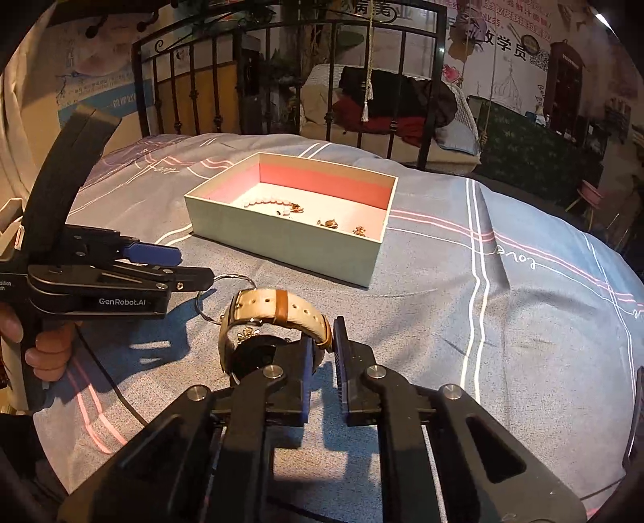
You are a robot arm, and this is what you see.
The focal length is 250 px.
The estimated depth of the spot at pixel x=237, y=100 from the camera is 77 centimeters.
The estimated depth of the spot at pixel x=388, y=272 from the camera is 22 centimeters.
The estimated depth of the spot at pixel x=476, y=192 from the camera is 36 centimeters.
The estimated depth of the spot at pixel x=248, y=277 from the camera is 21 centimeters.
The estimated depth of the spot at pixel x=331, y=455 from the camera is 10 centimeters.
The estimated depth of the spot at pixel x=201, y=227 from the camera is 24 centimeters.
